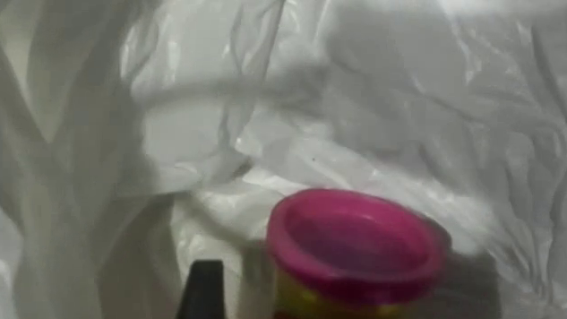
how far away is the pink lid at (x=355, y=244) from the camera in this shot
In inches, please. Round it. 8 inches.
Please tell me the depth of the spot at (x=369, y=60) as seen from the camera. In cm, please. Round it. 20 centimeters.
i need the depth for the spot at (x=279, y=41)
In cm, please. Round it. 20 centimeters.
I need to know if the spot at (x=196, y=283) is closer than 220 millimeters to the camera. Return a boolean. True
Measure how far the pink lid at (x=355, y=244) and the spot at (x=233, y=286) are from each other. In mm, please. 51 millimeters.
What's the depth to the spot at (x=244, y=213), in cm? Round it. 22 centimeters.
